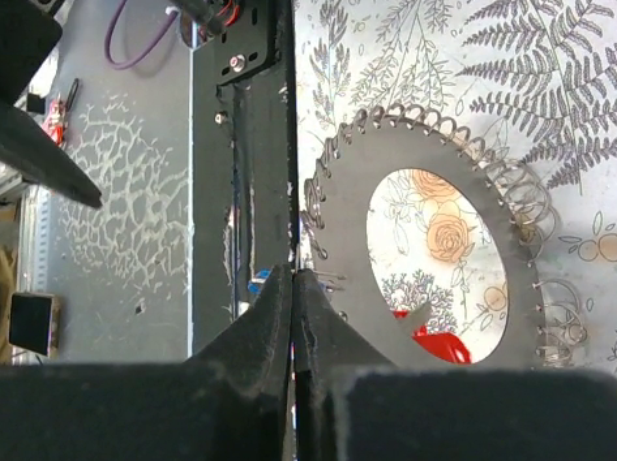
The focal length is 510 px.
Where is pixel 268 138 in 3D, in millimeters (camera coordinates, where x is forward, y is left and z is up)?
(400, 32, 72)

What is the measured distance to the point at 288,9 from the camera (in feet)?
1.31

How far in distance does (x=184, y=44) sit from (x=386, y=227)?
303 millimetres

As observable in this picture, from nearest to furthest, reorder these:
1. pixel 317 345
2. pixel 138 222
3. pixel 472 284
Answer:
pixel 317 345
pixel 472 284
pixel 138 222

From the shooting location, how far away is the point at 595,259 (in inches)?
9.48

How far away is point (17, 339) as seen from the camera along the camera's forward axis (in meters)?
0.70

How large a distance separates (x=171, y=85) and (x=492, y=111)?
337mm

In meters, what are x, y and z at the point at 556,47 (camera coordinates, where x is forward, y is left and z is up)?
(0.259, -0.127, 0.094)

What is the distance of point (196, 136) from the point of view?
46.3cm

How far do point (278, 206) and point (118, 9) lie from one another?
39.2 cm

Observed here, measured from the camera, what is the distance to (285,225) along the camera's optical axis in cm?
38.1

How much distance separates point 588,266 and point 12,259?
1156mm

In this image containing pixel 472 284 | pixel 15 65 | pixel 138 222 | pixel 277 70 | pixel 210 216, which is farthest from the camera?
pixel 138 222

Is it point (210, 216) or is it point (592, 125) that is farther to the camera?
point (210, 216)

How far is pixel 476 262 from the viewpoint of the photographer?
27.9 cm

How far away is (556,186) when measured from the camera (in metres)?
0.25

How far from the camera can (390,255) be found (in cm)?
31.7

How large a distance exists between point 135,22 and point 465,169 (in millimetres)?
453

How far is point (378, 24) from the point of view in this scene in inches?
13.26

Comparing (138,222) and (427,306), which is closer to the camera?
(427,306)

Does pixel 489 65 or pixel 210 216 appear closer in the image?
pixel 489 65

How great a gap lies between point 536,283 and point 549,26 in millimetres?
133

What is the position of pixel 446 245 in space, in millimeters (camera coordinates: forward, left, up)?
(292, -78, -8)
